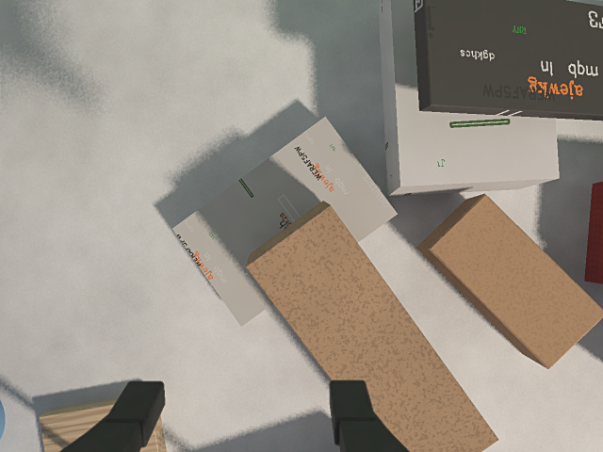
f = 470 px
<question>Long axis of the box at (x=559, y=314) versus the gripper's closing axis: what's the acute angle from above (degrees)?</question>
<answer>46 degrees</answer>
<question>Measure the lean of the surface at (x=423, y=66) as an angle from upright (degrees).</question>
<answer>24 degrees</answer>
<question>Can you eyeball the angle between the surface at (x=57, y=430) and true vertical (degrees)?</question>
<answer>90 degrees</answer>
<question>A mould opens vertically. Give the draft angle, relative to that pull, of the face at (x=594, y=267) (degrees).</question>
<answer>0 degrees</answer>
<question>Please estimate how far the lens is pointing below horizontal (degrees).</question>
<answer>86 degrees</answer>
